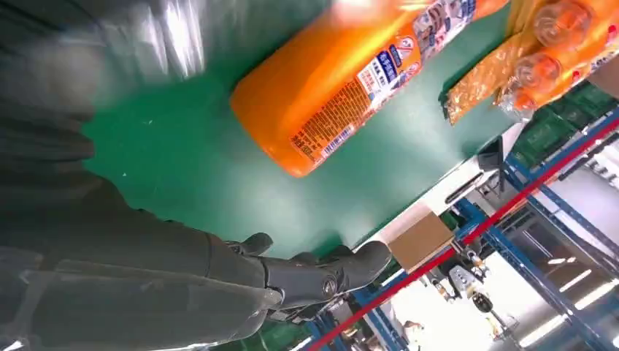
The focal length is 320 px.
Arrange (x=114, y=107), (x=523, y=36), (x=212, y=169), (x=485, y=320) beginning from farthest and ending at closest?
(x=485, y=320)
(x=523, y=36)
(x=212, y=169)
(x=114, y=107)

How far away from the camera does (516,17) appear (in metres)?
0.395

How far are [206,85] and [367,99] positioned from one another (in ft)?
0.372

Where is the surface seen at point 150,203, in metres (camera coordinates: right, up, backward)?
(-0.147, -0.024, -0.287)

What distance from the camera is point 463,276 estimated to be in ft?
11.624

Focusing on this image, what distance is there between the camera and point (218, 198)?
1.128ft

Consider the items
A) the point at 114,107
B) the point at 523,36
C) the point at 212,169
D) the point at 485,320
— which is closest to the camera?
the point at 114,107

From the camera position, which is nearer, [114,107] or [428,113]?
[114,107]

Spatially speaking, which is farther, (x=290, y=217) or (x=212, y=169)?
(x=290, y=217)

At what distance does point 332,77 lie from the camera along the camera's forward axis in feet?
0.651

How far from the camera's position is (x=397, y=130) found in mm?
462

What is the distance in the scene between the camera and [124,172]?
0.786ft

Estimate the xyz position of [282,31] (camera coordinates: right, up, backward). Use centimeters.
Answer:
(-1.9, 10.4, -22.3)

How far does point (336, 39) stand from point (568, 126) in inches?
108.58

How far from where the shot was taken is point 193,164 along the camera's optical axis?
0.279 meters

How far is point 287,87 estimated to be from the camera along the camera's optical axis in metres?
0.203

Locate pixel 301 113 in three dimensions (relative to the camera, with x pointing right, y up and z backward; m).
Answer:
(-0.006, 0.041, -0.203)

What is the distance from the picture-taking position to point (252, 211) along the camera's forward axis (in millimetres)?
410

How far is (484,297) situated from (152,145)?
13.565 ft

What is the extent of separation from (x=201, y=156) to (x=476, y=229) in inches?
93.06

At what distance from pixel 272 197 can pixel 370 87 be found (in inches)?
9.16

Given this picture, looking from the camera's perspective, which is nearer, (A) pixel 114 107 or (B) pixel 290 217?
(A) pixel 114 107
